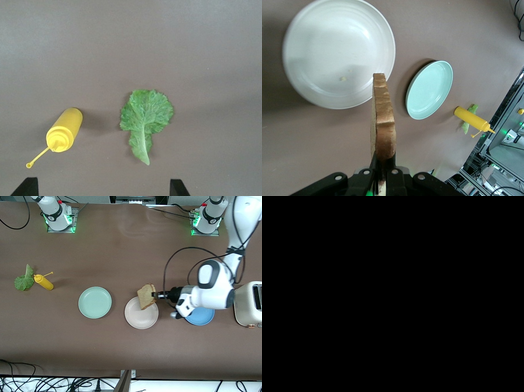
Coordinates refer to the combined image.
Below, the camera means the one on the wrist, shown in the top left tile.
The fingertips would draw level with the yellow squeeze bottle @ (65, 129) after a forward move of 21.9 centimeters.
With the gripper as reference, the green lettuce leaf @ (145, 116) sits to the right.
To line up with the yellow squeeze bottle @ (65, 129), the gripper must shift left.
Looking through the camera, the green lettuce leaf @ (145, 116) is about 50.7 centimeters away.
